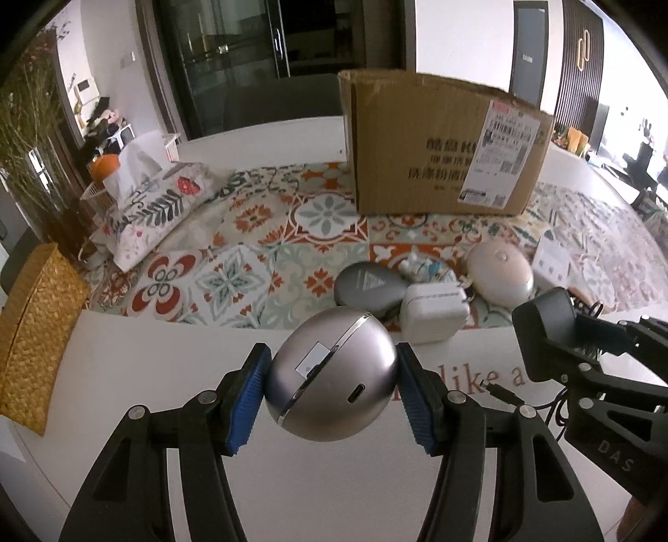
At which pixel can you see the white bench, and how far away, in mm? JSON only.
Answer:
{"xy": [125, 375], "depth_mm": 185}

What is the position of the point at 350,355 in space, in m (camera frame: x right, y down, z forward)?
(0.007, 0.028, 0.097)

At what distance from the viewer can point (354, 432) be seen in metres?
0.099

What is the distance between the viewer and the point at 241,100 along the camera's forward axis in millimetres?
586

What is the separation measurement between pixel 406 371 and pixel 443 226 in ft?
0.740

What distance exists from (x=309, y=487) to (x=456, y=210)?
1.025 ft

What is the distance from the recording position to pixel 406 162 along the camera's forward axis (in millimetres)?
225

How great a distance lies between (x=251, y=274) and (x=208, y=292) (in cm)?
4.8

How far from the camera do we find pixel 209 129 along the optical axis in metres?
1.403

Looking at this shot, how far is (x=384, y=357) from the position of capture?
10.1 centimetres

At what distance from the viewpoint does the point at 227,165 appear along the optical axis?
0.428 m

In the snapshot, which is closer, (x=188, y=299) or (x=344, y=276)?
(x=344, y=276)

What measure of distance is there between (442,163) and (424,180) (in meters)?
0.027

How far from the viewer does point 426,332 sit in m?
0.171

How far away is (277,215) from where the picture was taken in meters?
0.301

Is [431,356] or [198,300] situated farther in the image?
[198,300]

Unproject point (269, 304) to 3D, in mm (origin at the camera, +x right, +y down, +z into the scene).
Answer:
(-56, 19, 225)

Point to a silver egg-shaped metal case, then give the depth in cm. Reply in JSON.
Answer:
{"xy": [331, 375], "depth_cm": 9.4}

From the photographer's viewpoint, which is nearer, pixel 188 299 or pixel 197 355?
pixel 197 355
